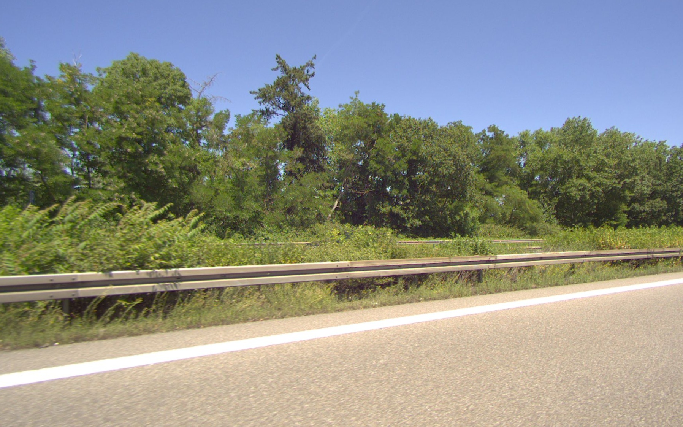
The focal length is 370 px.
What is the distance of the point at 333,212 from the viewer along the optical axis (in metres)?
39.7

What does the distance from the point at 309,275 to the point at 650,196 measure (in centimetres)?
8154

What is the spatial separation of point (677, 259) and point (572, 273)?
27.4 ft

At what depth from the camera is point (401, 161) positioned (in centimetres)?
3792

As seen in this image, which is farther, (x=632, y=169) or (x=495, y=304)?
(x=632, y=169)

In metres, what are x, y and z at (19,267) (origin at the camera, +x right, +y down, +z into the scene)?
(-4.26, 0.69, 5.00)

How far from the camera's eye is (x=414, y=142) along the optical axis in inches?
1511

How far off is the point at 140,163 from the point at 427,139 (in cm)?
2726

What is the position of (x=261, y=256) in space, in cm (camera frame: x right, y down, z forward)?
(-150, 77, 703)

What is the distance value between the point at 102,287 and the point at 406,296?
475 cm

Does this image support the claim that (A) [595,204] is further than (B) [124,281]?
Yes

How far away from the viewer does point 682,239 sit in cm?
1434

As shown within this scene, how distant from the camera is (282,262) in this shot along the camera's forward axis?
712 cm

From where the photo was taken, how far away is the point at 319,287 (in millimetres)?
6484

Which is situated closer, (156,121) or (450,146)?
(156,121)

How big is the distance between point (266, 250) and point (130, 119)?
2508cm

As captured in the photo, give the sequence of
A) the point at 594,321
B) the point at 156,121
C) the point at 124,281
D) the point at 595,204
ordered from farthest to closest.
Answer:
the point at 595,204 → the point at 156,121 → the point at 594,321 → the point at 124,281

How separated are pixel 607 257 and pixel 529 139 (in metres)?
66.2

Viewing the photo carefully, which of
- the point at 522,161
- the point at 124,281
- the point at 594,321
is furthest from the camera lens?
the point at 522,161

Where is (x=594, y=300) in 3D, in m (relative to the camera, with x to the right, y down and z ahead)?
(4.79, 1.58, 7.00)

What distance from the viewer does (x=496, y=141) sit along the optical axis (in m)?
54.8

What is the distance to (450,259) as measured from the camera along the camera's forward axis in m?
8.07

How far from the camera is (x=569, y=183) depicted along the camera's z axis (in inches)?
2121
